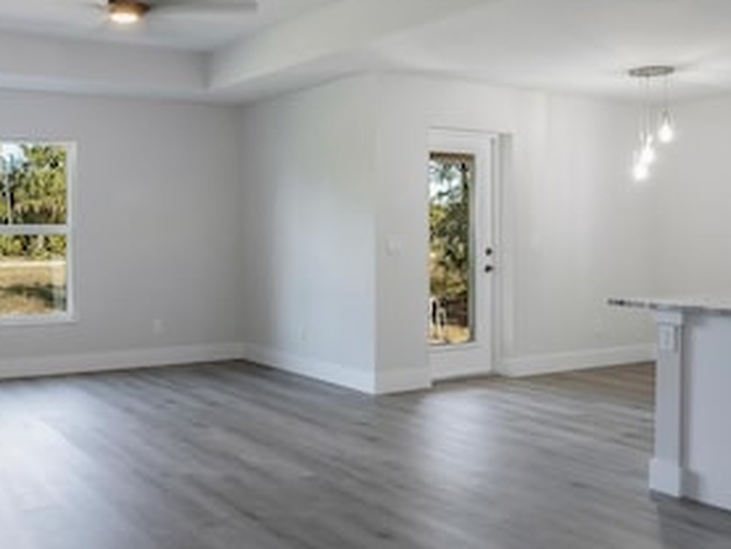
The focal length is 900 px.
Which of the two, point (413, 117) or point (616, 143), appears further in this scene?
point (616, 143)

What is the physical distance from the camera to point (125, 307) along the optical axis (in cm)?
784

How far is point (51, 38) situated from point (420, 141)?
2898 millimetres

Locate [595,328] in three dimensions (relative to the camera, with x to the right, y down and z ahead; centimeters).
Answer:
(199, 46, 826)

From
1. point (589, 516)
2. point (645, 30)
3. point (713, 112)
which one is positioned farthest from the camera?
point (713, 112)

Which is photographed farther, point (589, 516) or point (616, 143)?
point (616, 143)

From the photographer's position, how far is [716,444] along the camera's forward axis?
436 cm

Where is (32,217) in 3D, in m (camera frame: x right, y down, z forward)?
(-2.83, -0.48, 7.42)

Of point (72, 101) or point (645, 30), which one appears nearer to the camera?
point (645, 30)

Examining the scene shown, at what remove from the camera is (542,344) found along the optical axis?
7880mm

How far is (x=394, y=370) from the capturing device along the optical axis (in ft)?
22.6

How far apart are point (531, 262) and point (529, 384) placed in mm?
1073

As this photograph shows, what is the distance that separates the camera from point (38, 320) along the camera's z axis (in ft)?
24.3

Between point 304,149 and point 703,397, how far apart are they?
3.97 meters

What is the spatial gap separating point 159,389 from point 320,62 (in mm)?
2758

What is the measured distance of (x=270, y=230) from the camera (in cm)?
796

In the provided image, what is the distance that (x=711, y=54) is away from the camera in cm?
604

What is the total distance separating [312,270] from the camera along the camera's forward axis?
7.40m

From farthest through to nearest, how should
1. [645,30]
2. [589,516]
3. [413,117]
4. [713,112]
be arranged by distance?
[713,112]
[413,117]
[645,30]
[589,516]

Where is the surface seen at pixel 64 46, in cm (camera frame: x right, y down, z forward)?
(-229, -174, 657)

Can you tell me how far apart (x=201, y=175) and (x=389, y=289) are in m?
2.38

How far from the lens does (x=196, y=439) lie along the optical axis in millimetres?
5342

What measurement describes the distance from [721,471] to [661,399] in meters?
0.41
